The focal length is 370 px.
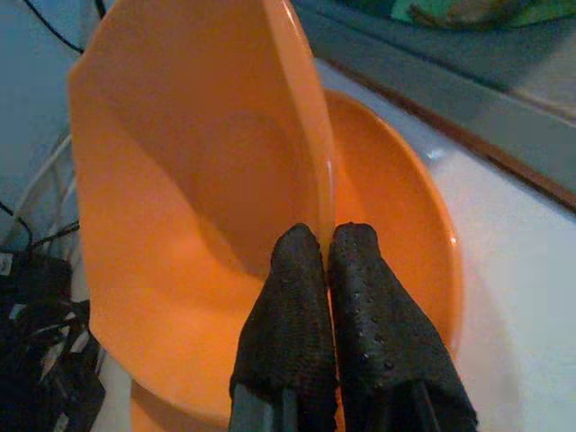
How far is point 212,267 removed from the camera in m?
0.210

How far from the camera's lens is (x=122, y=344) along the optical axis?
19.8 centimetres

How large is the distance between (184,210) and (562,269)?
0.190 m

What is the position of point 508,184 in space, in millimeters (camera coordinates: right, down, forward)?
(78, -11, 129)

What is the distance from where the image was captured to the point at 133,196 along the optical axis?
0.226 metres

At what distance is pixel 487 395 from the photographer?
117 mm

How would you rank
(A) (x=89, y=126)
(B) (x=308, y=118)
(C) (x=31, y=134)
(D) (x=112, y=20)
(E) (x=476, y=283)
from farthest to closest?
(C) (x=31, y=134), (A) (x=89, y=126), (D) (x=112, y=20), (E) (x=476, y=283), (B) (x=308, y=118)

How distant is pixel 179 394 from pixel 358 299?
0.441 feet

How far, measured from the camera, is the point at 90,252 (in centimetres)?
21.9

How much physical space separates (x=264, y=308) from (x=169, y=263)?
6.56 inches

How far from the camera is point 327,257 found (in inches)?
3.52

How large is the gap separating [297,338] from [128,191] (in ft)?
0.645

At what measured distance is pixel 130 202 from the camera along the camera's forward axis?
0.226 meters

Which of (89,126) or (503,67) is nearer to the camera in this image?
(503,67)

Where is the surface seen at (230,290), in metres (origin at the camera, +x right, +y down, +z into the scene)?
(-0.032, 0.040, 0.196)

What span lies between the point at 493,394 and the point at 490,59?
0.125 m

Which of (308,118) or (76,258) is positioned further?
(76,258)

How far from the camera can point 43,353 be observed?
16.82 inches

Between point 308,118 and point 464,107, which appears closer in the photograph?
point 308,118

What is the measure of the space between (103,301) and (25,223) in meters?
0.354

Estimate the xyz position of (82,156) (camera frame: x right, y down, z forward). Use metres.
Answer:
(-0.125, -0.036, 0.217)

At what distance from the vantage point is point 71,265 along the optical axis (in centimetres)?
49.2

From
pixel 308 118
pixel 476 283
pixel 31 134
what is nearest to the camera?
pixel 308 118
